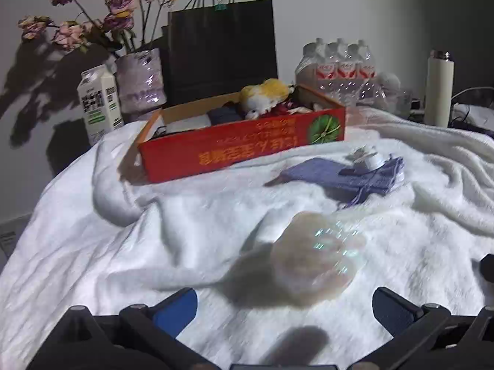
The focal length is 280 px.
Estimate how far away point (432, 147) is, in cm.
40.1
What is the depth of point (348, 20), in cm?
61.7
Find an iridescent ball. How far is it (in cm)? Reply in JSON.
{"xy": [313, 256], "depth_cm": 17.1}
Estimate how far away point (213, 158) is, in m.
0.39
